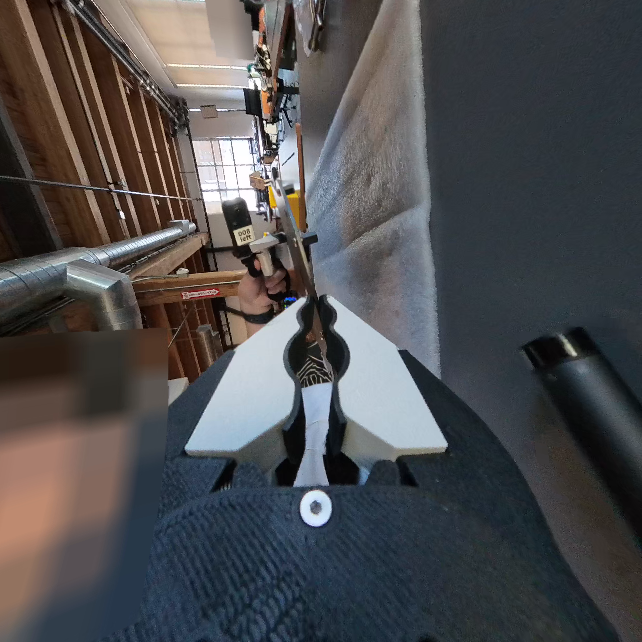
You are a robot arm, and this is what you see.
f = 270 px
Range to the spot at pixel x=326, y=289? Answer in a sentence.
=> The estimated depth of the spot at pixel x=326, y=289 from the camera is 34.9 centimeters.
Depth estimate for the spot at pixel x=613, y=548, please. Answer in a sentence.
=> The image puts the spot at pixel x=613, y=548 at a depth of 7.7 centimeters.
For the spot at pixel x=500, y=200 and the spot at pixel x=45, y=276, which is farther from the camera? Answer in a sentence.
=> Measured from the camera, the farther of the spot at pixel x=500, y=200 and the spot at pixel x=45, y=276 is the spot at pixel x=45, y=276.
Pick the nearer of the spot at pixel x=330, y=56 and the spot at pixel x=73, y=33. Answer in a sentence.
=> For the spot at pixel x=330, y=56 versus the spot at pixel x=73, y=33, closer to the camera is the spot at pixel x=330, y=56.
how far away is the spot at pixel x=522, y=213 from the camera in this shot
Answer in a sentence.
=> Along the camera's viewing axis, the spot at pixel x=522, y=213 is 9.0 centimeters out.
